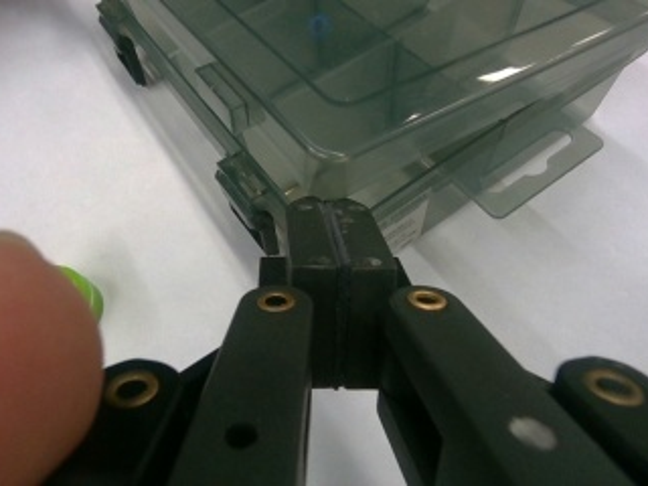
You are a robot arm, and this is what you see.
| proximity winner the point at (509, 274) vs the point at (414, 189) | the point at (414, 189) |
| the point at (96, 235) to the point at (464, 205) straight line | 14.3 cm |
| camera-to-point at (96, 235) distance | 17.0 cm |
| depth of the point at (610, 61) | 13.6 cm |
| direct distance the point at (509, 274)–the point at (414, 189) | 5.3 cm |
